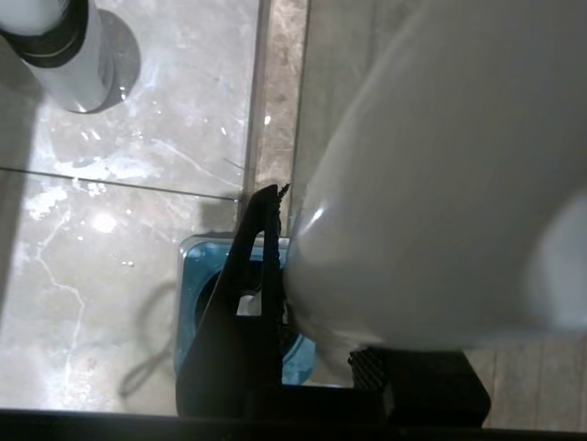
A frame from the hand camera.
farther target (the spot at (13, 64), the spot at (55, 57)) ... The spot at (13, 64).
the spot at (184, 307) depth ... 26.7 centimeters.
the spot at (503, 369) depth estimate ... 53.9 centimeters.
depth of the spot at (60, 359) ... 38.7 centimeters.
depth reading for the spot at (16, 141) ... 37.7 centimeters.
